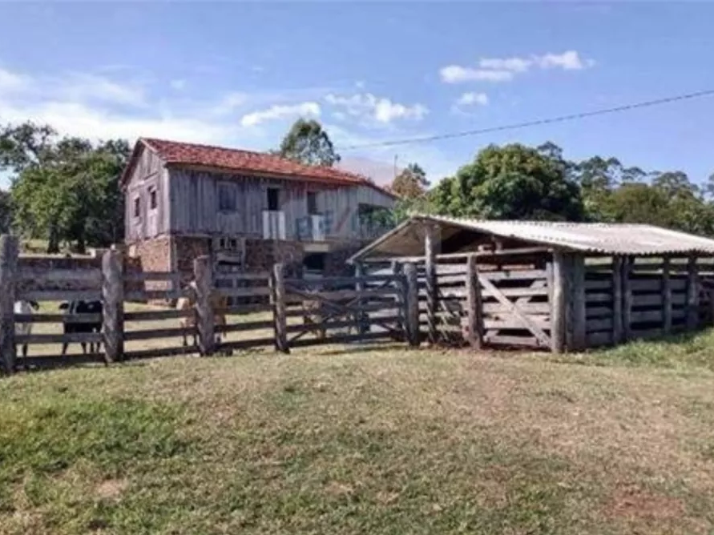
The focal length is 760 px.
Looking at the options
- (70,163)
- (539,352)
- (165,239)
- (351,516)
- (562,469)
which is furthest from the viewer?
(70,163)

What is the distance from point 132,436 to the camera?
22.2ft

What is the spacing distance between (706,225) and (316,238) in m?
26.5

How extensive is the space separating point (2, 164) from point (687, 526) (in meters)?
51.9

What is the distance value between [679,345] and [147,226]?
72.7 feet

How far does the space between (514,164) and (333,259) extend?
961 cm

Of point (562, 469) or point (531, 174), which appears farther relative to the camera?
point (531, 174)

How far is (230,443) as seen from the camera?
680 cm

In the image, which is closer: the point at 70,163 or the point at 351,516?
the point at 351,516

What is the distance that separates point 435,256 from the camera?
16.8 metres

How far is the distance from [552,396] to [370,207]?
26884 millimetres

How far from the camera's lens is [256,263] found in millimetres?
30732

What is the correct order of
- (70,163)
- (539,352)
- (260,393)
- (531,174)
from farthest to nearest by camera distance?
(70,163) → (531,174) → (539,352) → (260,393)

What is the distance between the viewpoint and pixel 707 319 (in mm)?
17958

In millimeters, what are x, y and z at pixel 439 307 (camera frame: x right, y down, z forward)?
(1784, 858, 16454)

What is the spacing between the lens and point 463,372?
34.0 feet

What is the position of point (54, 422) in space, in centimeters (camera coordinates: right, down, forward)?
(-277, 142, 697)

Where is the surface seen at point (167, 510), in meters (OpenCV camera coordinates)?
(-1.39, 1.79, 5.59)

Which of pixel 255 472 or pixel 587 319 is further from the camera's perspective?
pixel 587 319

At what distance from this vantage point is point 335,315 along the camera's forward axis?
14656mm

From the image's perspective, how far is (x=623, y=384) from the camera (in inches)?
415

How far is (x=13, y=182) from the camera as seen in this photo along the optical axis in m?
49.8

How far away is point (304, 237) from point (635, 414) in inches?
952
